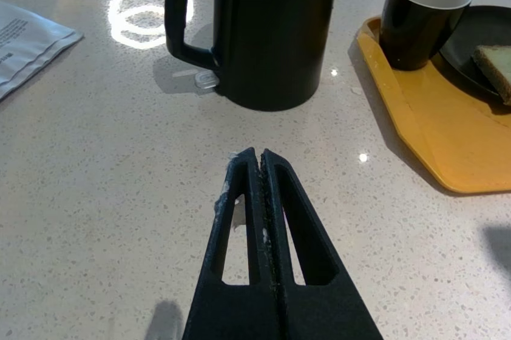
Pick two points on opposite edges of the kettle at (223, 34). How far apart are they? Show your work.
Physical span ≈ 17.0 cm
Endpoints: (165, 34), (327, 34)
Apparent span = 327 - 165 = 162 px
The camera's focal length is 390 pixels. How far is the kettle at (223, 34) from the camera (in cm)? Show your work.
Distance = focal length * physical span / apparent span = 390 * 17.0 / 162 = 40.9 cm
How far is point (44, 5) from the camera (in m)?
0.595
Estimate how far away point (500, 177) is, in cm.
40.7
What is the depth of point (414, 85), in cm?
48.8
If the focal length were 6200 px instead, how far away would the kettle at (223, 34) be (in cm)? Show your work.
Distance = focal length * physical span / apparent span = 6200 * 17.0 / 162 = 650.6 cm
